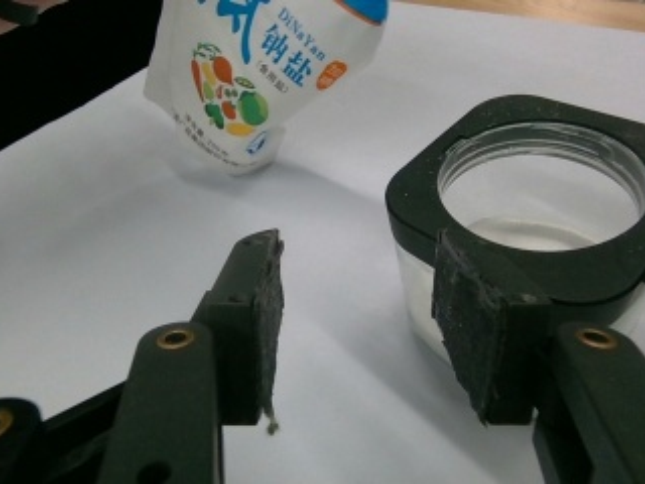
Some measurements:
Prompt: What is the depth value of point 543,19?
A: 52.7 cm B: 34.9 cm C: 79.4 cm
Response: B

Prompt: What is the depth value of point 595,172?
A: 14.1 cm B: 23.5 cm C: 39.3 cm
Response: A

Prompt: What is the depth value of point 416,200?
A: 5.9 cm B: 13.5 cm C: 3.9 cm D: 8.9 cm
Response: B

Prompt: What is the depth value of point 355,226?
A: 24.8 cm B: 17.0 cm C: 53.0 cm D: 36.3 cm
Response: A

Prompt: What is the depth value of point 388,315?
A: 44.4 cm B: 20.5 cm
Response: B

